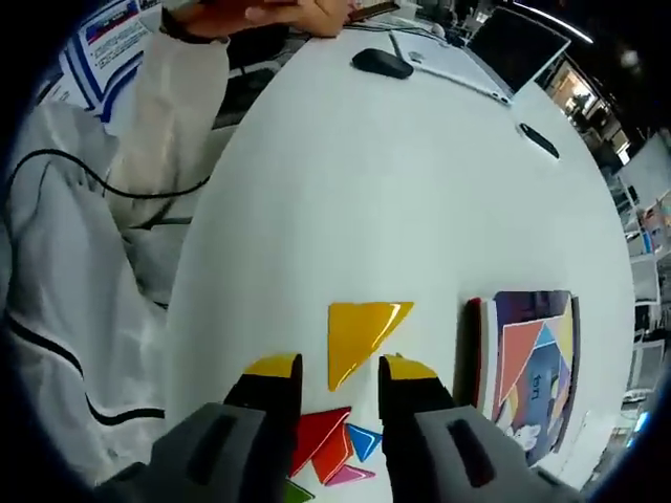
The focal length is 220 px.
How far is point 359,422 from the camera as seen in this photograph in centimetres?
12.0

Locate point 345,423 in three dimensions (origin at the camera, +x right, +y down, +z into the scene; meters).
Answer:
(0.004, 0.117, 0.119)

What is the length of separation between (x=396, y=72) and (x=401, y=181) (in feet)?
0.740

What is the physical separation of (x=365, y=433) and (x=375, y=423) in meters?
0.010

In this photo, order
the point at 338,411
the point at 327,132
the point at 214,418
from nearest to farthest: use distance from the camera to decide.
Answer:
1. the point at 214,418
2. the point at 338,411
3. the point at 327,132

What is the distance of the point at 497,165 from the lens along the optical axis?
0.205 meters

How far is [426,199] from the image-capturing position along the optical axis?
0.179 m

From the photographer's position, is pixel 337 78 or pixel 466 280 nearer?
pixel 466 280

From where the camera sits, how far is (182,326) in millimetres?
133

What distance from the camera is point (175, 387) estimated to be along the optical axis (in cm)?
11.6

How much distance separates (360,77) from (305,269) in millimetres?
294

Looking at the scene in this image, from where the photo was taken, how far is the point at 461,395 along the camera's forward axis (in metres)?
0.126

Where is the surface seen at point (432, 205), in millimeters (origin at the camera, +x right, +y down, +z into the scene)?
(81, -41, 177)

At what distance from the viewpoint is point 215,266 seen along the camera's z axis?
151 millimetres

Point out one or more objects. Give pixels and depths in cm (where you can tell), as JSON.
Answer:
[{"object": "yellow triangle", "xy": [361, 337], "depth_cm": 14.0}, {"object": "pattern sheet", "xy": [537, 357]}, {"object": "white worktop", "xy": [419, 178], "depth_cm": 18.6}]

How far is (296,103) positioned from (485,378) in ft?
1.073

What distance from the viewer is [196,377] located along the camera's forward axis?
4.78 inches
